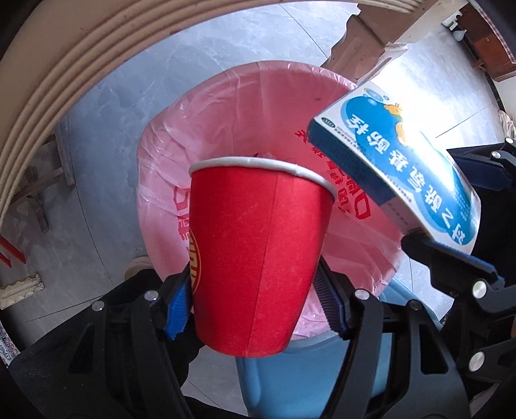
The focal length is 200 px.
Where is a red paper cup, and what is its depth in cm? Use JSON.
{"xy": [260, 214], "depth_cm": 7.5}
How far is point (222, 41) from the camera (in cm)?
39.1
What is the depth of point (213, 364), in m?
0.453
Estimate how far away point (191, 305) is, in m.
0.090
